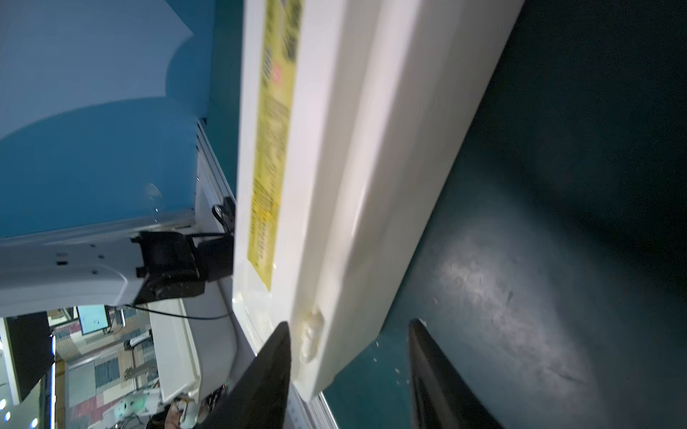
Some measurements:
In this image, the depth of the spot at (490, 317) is roughly 13.4 centimetres.
Seen from the camera, the spot at (307, 169) lies at a depth of 9.2 centimetres.
Along the camera's viewing axis, the spot at (534, 361) is 12.1 centimetres out.
The camera sees the spot at (501, 244) at a depth of 12.5 centimetres.
The camera sees the spot at (611, 207) at a depth of 9.5 centimetres.
From the look of it, the spot at (220, 259) is 36.9 centimetres from the camera.
